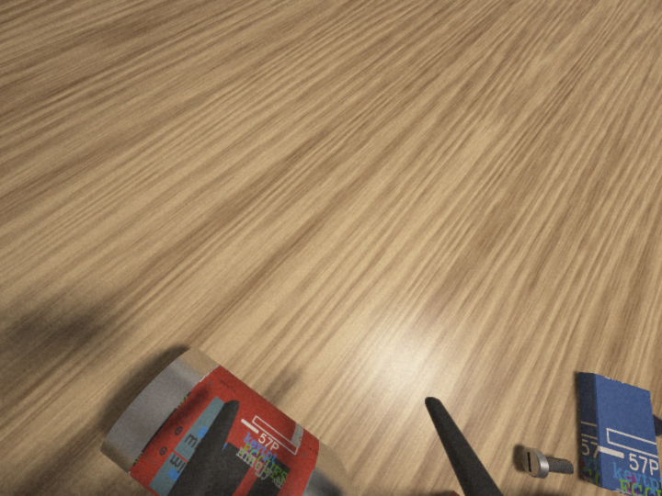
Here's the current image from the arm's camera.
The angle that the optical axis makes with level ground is 68 deg.
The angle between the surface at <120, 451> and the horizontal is 36 deg.
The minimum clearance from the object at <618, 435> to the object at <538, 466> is 0.017 meters.
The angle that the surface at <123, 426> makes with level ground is 15 deg.
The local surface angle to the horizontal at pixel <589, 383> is 88 deg.
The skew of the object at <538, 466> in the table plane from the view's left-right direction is 9 deg.
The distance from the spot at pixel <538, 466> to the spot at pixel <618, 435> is 0.067 meters.
